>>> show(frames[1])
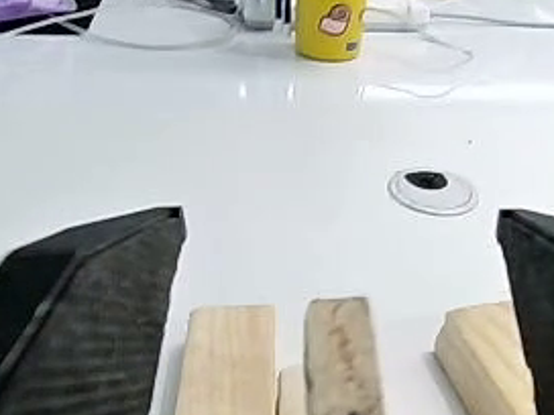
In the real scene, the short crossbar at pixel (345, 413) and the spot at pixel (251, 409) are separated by 16.2 centimeters, point to point.
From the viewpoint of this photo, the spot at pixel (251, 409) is 22.7 centimeters away.
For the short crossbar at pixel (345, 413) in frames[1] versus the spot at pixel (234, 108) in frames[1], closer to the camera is the short crossbar at pixel (345, 413) in frames[1].
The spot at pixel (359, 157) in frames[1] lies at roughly 43.3 centimeters from the camera.
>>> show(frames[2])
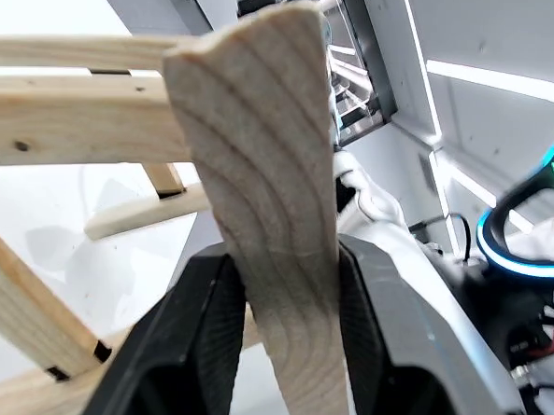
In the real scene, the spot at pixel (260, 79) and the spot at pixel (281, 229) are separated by 3.4 centimeters, point to point.
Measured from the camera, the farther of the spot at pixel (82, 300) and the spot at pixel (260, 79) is the spot at pixel (82, 300).
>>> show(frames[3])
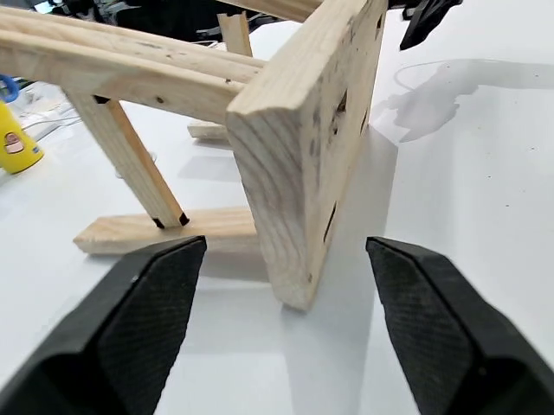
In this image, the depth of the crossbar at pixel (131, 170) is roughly 15.9 centimeters.
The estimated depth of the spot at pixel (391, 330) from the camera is 8.4 centimeters.
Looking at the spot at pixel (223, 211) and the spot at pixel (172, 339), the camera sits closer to the spot at pixel (172, 339).
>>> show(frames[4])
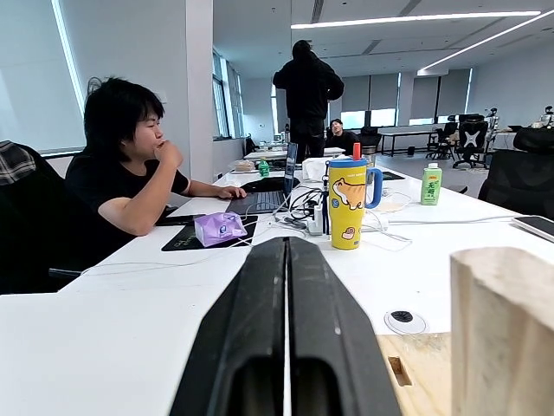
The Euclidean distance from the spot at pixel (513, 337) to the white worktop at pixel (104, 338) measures 47.1 centimeters.
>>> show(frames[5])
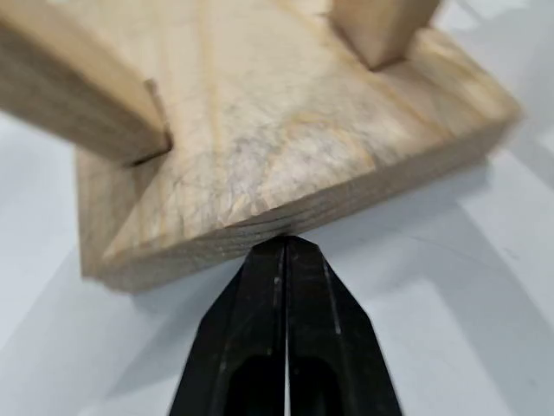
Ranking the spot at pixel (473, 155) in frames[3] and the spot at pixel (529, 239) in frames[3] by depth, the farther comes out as the spot at pixel (473, 155) in frames[3].
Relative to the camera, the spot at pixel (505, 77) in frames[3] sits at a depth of 30.7 centimeters.
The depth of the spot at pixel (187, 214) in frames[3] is 20.8 centimeters.
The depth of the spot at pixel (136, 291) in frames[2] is 35.4 centimeters.
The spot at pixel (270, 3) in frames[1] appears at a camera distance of 66.2 centimeters.
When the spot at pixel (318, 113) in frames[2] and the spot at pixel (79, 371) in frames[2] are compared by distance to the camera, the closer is the spot at pixel (318, 113) in frames[2].
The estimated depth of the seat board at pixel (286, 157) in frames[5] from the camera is 7.4 centimeters.
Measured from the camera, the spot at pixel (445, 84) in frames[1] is 56.8 centimeters away.
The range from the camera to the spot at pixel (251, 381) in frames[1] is 23.8 centimeters.
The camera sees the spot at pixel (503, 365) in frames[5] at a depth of 7.2 centimeters.
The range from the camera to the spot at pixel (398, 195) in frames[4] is 107.1 centimeters.
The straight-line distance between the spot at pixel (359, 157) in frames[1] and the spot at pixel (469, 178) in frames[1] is 7.8 centimeters.
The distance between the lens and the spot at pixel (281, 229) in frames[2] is 7.0 centimeters.
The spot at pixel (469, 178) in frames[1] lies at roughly 41.4 centimeters from the camera.
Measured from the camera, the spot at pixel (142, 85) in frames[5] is 8.1 centimeters away.
